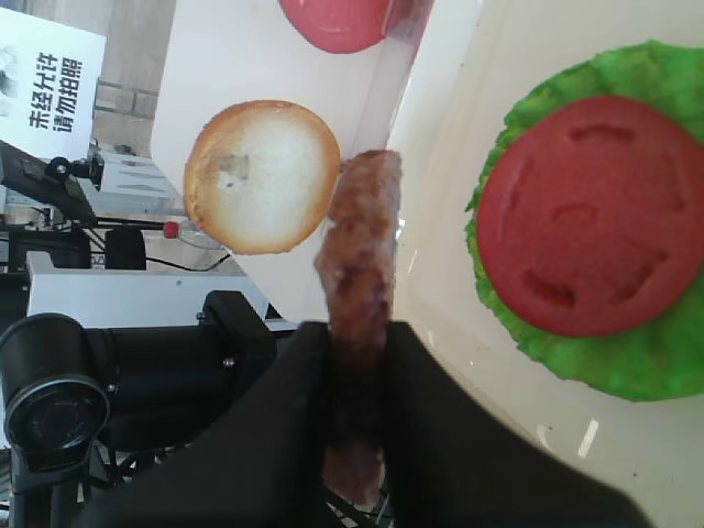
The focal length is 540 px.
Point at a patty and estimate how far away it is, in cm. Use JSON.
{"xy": [358, 253], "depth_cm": 10.9}
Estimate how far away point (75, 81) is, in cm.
255.5
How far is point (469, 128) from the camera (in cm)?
26.8
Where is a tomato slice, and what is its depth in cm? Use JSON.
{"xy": [600, 215], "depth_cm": 18.2}
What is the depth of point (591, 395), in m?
0.210
